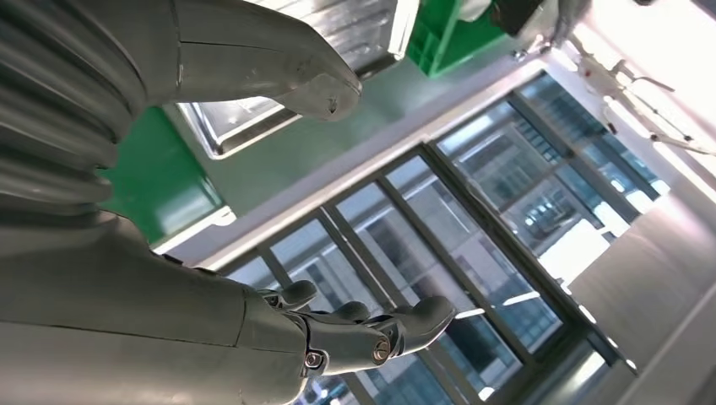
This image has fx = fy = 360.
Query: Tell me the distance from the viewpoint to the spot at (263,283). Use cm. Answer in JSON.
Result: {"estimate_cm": 221.4}
